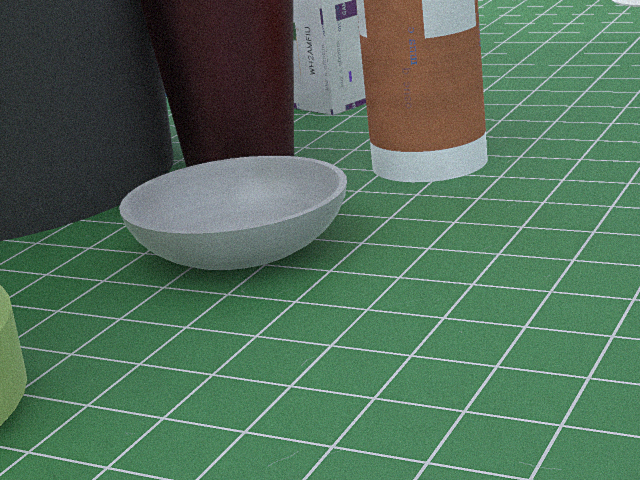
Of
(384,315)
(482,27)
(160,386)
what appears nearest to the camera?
(160,386)

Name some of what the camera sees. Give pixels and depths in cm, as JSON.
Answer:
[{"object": "bowl", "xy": [235, 206], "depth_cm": 53.7}]

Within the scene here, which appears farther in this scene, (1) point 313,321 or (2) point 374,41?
(2) point 374,41

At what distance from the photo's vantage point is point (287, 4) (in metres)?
0.57

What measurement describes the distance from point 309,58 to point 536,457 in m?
0.40

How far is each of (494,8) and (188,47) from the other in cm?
44.0

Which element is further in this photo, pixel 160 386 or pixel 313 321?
pixel 313 321

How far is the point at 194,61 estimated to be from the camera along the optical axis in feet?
1.83

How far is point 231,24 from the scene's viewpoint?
1.799ft

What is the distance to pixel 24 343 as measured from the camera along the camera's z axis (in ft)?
1.46

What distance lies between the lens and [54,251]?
1.748ft

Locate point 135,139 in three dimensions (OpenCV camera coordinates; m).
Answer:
(-0.090, -0.049, 0.587)

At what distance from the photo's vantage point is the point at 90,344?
437mm

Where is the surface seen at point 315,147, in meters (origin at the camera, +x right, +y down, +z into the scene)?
(-0.002, -0.049, 0.638)

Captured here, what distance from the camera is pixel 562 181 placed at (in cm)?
54.6

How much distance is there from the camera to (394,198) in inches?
21.62

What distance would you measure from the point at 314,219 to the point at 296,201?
6.1 cm

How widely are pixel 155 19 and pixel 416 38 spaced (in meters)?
0.12
